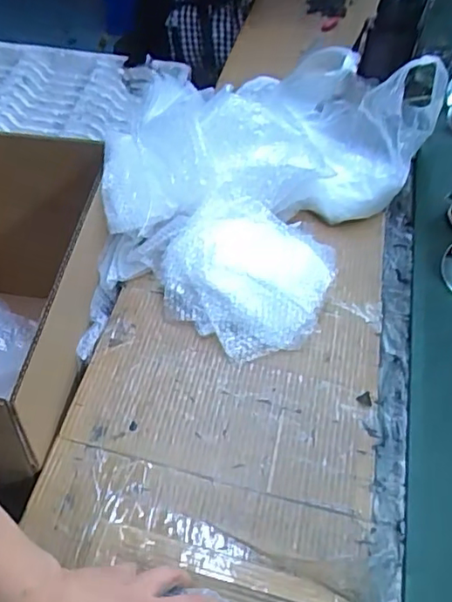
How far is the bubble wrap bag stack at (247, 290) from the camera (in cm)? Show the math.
Edge pixels: (172, 239), (313, 332)
Actual size ≈ 20.4 cm
Apparent size = √((313 − 172)² + (332 − 239)²) = 169 px
Focal length ≈ 580 px
Distance = focal length × actual size / apparent size = 580 × 20.4 / 169 = 70.0 cm
